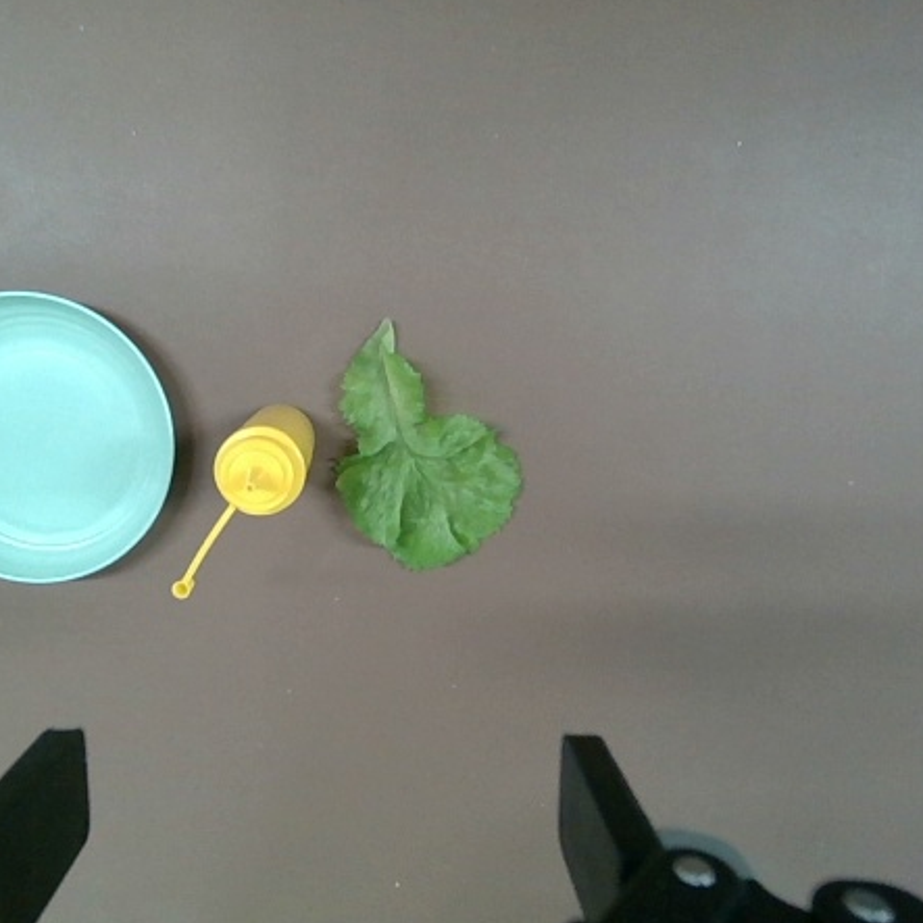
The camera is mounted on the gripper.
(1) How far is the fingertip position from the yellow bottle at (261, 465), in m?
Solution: 0.258m
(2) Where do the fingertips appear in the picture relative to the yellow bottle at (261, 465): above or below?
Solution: below
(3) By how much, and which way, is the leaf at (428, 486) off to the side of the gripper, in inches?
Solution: 1.8in to the right
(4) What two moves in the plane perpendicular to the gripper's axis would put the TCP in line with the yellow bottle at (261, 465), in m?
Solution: 0.049m to the left, then 0.028m up
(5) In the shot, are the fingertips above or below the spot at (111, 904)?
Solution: above
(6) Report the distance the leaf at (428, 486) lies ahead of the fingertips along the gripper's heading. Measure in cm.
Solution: 39.1cm
